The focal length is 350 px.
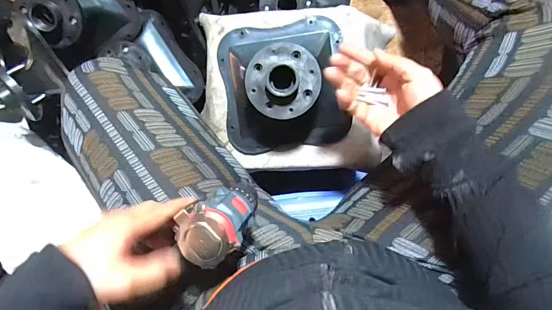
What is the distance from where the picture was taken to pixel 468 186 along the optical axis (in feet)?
1.041

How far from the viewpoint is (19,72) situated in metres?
0.513

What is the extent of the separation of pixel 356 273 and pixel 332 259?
0.030 meters

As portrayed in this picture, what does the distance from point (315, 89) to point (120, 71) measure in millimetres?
254

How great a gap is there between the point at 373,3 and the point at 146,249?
68.9cm

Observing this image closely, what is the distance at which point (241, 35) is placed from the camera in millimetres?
514

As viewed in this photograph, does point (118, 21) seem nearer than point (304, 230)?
No

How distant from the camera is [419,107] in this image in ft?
1.118

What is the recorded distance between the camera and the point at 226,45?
516 millimetres

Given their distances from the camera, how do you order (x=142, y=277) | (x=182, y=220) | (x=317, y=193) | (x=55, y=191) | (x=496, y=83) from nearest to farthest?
(x=142, y=277), (x=182, y=220), (x=496, y=83), (x=55, y=191), (x=317, y=193)

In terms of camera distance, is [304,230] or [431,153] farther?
[304,230]

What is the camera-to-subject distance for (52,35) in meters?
0.530

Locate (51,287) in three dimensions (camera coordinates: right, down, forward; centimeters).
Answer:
(-17.0, 10.0, 25.8)

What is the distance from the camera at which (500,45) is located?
0.380m

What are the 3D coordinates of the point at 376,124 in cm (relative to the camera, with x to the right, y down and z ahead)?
(11.2, -3.4, 38.7)

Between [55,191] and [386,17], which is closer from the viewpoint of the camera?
[55,191]

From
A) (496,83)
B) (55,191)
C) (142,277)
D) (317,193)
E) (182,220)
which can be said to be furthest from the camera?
(317,193)

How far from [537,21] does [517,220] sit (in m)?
0.210

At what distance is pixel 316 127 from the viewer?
50.9cm

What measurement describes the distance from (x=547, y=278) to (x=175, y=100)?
44.0 centimetres

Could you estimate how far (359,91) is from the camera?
0.399 m

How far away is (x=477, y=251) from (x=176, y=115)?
369mm

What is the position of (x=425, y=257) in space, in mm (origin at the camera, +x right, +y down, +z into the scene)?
(165, 113, 390)
